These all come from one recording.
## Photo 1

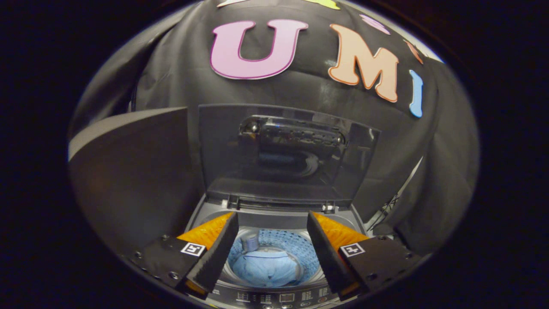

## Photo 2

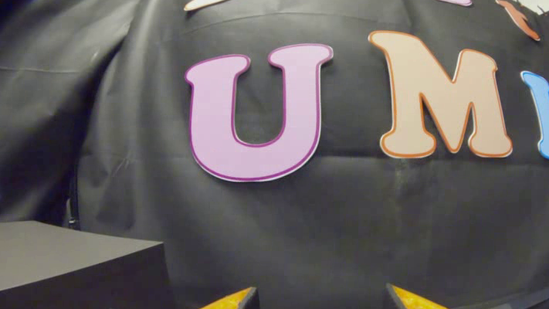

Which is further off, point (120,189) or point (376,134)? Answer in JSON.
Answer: {"answer": "point (120,189)"}
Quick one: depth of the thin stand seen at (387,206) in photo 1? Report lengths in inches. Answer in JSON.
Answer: {"answer_in": 30}
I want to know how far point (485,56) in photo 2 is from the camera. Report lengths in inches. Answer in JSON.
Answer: {"answer_in": 16}
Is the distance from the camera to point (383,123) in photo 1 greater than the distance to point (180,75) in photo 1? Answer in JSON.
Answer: {"answer": true}
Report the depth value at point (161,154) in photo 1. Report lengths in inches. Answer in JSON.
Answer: {"answer_in": 6}
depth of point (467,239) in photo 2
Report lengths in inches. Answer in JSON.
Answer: {"answer_in": 14}
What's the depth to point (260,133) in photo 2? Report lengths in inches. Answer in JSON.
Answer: {"answer_in": 18}
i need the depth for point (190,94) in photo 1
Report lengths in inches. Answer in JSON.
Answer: {"answer_in": 14}
